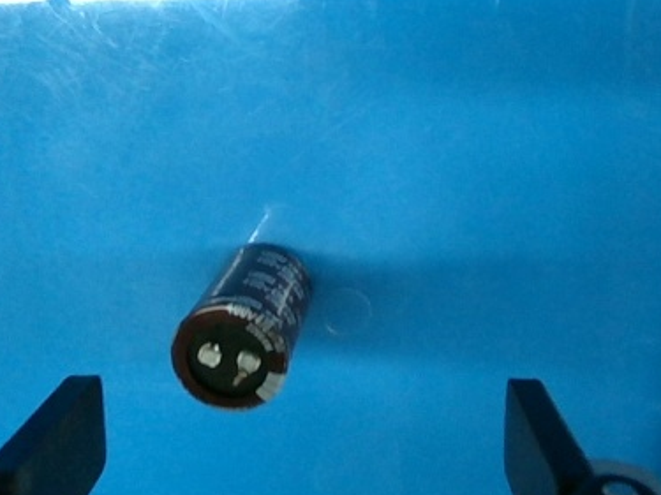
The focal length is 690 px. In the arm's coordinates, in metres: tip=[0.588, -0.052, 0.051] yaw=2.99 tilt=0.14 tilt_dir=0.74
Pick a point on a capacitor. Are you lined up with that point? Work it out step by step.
Capacitor: pixel (245, 328)
Spot straight below the gripper: (330, 322)
Gap right in the picture: about -0.014 m
Gap up in the picture: about 0.020 m
Picture right, in the arm's axes = (cos(yaw), sin(yaw)) = (cos(2.99), sin(2.99)) = (-0.989, 0.151)
Picture up, in the arm's axes = (-sin(yaw), cos(yaw)) = (-0.151, -0.989)
Move = gap right * picture right + gap up * picture up = -0.014 * (-0.989, 0.151) + 0.020 * (-0.151, -0.989) = (0.011, -0.022) m
Goal = tip + move = (0.588, -0.052) + (0.011, -0.022) = (0.599, -0.074) m
Length of the move = sqrt(0.011^2 + (-0.022)^2) = 0.025 m
Lined up (within 0.02 m)? 0.025 >= 0.02, so no
